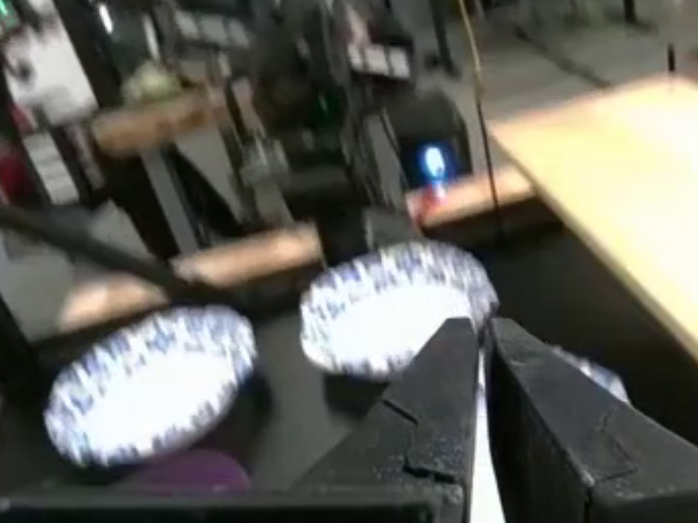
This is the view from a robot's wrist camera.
So how far away from us is the surface at (508, 203) in this picture? -> about 76.2cm
what's the real distance the surface at (339, 353) to the surface at (242, 436) -> about 10.4cm
the surface at (309, 260) or the surface at (339, 353) nearer to camera -> the surface at (339, 353)
